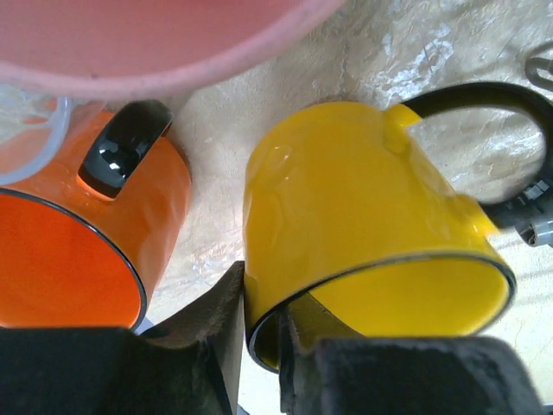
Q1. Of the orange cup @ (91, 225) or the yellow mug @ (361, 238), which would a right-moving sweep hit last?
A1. the yellow mug

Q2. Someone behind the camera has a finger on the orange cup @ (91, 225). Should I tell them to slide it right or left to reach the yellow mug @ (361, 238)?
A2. right

